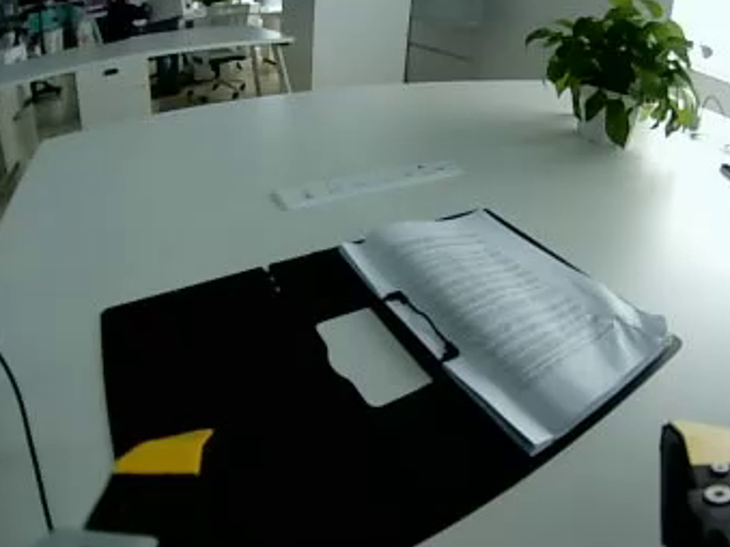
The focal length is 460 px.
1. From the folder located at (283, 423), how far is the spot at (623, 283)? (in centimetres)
38.9 cm
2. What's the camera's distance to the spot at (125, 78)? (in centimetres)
191.6 cm
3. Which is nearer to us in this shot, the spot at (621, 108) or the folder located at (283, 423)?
the folder located at (283, 423)
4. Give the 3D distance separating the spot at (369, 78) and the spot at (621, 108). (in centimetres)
252.9 cm
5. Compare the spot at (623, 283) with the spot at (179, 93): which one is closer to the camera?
the spot at (623, 283)
